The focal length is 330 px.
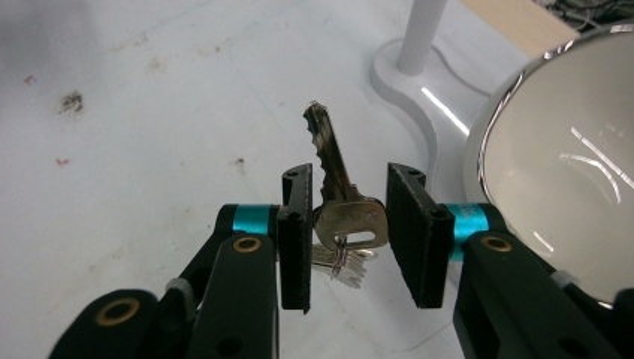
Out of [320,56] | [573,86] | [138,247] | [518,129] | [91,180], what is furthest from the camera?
[320,56]

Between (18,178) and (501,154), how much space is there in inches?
13.41

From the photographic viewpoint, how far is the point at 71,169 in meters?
0.243

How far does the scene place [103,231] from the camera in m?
0.223

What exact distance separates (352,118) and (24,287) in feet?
0.820

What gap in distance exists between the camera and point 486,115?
15.7cm

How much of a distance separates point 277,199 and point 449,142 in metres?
0.125

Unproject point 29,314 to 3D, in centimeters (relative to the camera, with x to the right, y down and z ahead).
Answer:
(-18.0, 8.5, 20.3)

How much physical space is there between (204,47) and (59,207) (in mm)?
171

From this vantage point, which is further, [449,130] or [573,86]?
[449,130]

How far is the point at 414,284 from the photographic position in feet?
0.277

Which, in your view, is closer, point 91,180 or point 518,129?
point 518,129

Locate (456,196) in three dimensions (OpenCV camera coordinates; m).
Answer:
(0.090, 0.011, 0.208)

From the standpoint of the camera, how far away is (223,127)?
0.253 m

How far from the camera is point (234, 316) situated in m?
0.050

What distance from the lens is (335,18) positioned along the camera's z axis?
0.294 metres

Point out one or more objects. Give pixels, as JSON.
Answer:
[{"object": "key", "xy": [338, 196]}, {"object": "round mirror", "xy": [568, 180]}]

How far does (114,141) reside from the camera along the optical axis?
0.252m
